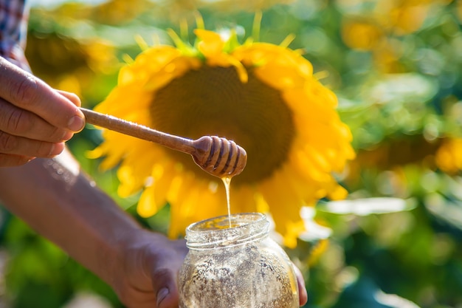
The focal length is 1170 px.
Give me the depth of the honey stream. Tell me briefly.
It's roughly 87.2 centimeters from the lens.

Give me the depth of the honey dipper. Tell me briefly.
It's roughly 82.0 centimeters from the lens.

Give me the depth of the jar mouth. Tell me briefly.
It's roughly 82.9 centimeters from the lens.

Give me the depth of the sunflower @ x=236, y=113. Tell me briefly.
It's roughly 106.9 centimeters from the lens.

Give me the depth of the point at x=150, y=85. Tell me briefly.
It's roughly 104.6 centimeters from the lens.

